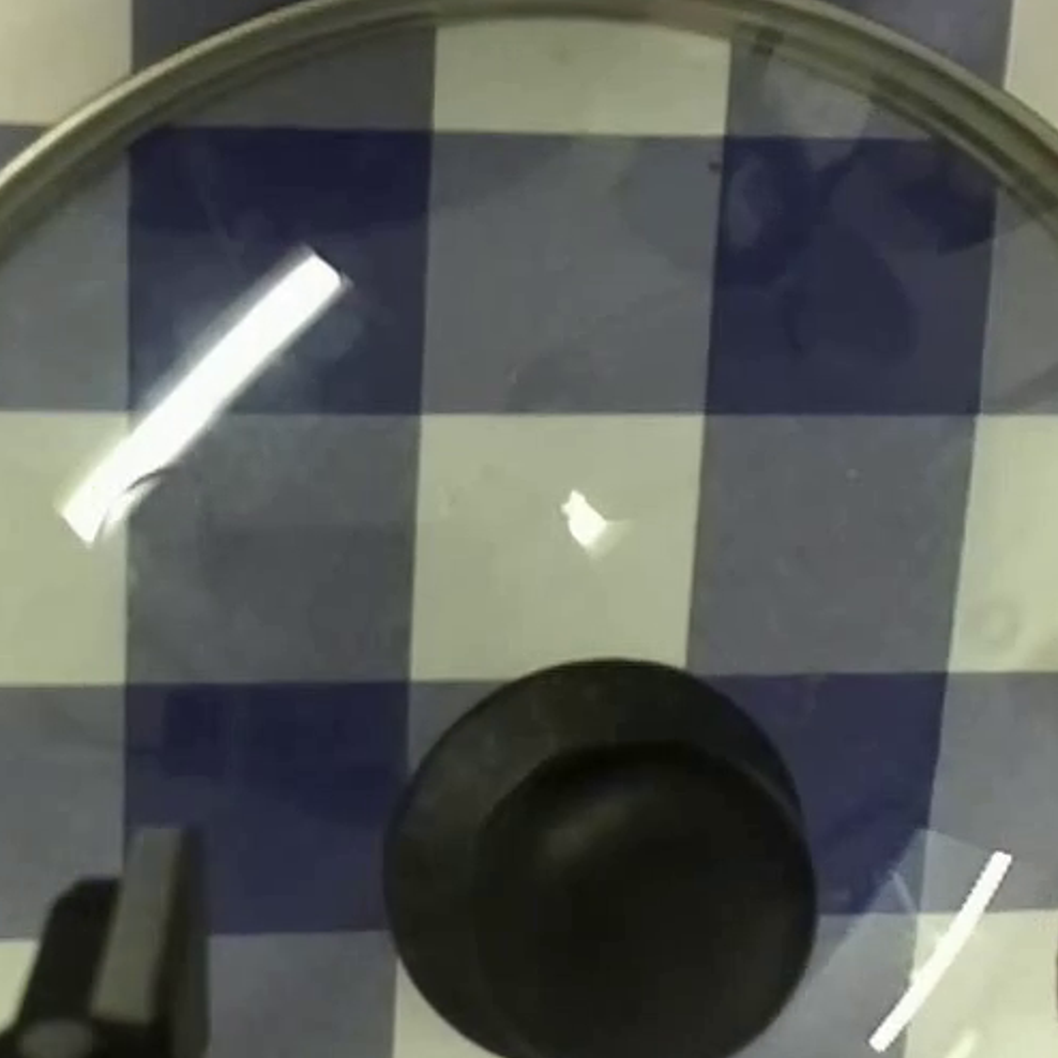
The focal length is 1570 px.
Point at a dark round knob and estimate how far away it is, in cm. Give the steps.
Position in the image: (602, 883)
Edges: (388, 872), (812, 872)
Span in the image = 812 - 388 = 424 px
Actual span: about 5.7 cm
Depth = focal length * actual span / span in the image = 1570 * 5.7 / 424 = 21.1 cm
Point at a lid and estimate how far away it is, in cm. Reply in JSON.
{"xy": [547, 326], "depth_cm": 24.1}
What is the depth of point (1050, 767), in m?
0.263
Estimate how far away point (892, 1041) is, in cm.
27.0
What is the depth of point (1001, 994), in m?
0.270
